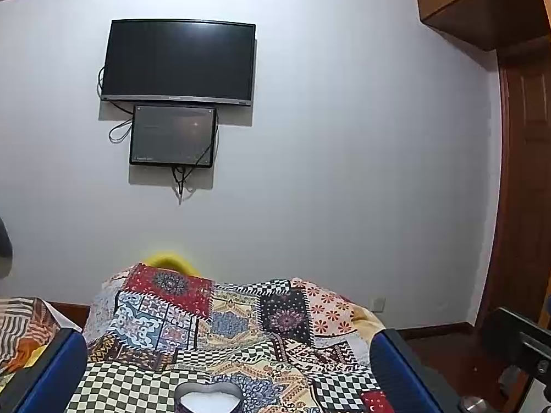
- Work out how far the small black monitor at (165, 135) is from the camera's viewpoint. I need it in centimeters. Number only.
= 151.9
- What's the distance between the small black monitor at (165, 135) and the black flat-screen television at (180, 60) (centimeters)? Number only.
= 38.0
